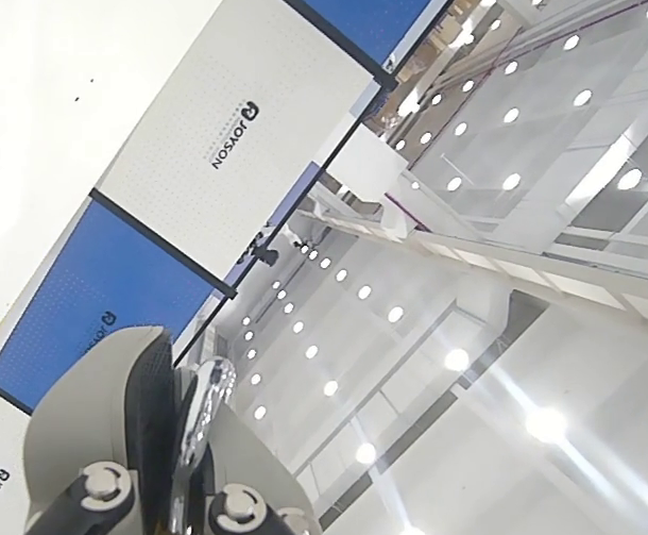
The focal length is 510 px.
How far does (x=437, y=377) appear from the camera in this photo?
10.351 m

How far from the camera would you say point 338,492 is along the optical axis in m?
9.756

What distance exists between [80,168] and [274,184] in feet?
9.268

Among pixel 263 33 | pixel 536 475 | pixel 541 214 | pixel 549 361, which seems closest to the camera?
pixel 263 33

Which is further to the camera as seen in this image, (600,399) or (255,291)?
(255,291)

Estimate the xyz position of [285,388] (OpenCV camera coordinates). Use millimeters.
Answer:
(-811, 2747, 11714)

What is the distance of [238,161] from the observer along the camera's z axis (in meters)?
3.227

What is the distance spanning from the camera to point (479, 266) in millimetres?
11136

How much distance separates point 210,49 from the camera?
310.5 centimetres

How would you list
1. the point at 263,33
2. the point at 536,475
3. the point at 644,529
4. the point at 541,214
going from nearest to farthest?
the point at 263,33, the point at 644,529, the point at 536,475, the point at 541,214

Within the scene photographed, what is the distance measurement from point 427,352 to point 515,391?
1859 mm

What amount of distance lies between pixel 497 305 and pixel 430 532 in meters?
4.413

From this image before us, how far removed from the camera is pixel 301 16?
3.146 metres

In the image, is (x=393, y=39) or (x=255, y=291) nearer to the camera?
(x=393, y=39)

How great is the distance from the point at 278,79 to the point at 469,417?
308.75 inches

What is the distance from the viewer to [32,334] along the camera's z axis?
3.299m

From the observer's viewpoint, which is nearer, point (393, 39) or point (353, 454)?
point (393, 39)

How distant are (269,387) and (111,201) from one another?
934.7 cm

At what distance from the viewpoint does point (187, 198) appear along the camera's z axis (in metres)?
3.228

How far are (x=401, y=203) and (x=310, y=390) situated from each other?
14.148 feet

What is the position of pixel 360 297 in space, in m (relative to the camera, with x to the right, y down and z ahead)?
(0.810, 0.682, 12.124)

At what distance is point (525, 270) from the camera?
10.238 m

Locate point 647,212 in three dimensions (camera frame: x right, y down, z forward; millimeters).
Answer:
(5262, -829, 10081)
